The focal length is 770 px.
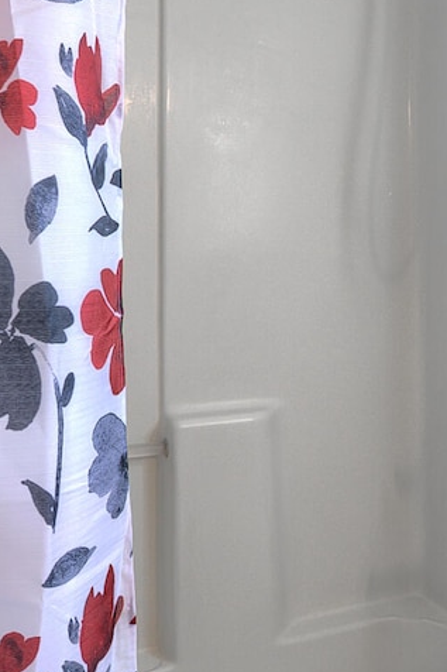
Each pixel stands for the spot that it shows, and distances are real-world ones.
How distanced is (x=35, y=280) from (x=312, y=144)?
0.97 metres

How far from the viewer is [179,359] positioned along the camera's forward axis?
1.56 m

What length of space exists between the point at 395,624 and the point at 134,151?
1.13 m

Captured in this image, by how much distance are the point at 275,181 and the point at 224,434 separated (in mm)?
520

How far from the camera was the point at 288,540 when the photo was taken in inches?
65.7

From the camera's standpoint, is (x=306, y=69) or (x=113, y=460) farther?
(x=306, y=69)

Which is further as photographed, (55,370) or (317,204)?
(317,204)

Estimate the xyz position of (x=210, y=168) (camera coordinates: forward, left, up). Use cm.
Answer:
(154, 3, 34)

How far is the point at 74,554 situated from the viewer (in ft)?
2.72

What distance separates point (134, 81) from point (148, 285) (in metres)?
0.40

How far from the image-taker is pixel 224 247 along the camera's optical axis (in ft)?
5.15

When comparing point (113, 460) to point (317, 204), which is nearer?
point (113, 460)

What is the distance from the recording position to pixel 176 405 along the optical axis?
157 cm

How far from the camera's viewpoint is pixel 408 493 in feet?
5.78

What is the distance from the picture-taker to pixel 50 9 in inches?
29.6

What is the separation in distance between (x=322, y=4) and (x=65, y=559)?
1245 millimetres

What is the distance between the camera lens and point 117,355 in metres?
0.88

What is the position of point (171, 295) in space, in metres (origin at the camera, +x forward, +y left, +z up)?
(1.54, 0.10, 0.08)

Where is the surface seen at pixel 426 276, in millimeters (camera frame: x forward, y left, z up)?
(1698, -456, 134)

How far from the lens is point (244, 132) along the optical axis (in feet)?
5.09

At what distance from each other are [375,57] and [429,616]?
47.6 inches
